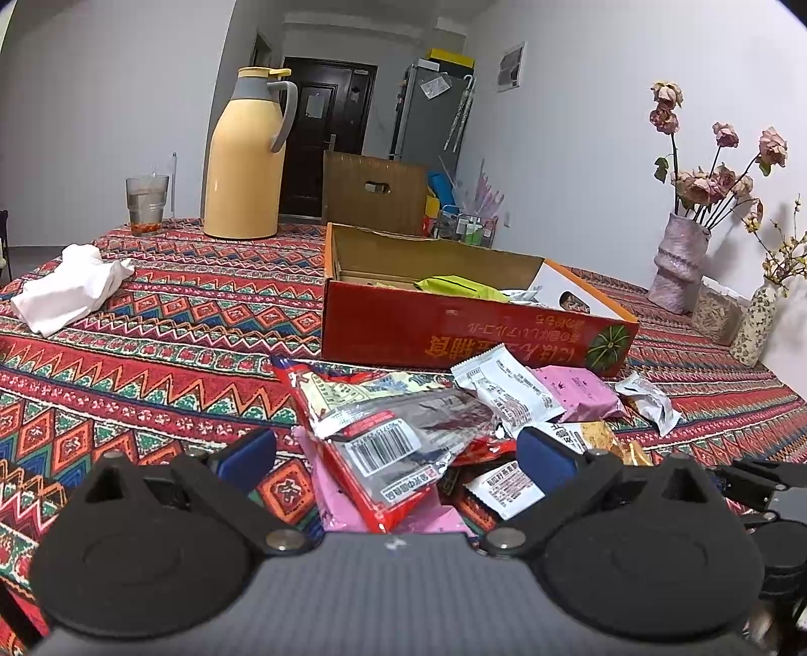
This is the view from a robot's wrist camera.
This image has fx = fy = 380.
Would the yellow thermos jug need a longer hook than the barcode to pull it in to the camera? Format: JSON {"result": "yes"}
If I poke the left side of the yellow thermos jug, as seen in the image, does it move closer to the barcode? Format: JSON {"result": "yes"}
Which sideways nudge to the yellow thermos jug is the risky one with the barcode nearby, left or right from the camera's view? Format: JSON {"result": "right"}
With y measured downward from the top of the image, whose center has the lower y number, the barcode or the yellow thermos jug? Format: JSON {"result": "the yellow thermos jug"}
